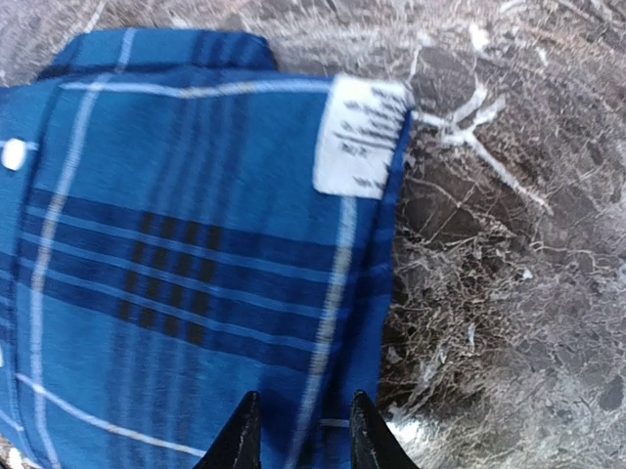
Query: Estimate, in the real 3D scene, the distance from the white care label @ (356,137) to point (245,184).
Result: around 0.035m
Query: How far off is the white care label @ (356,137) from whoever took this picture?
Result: around 0.091m
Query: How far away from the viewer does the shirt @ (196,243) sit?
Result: around 0.098m
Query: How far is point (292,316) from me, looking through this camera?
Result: around 0.094m
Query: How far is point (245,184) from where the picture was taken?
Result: around 0.097m
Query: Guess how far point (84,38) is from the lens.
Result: around 0.129m
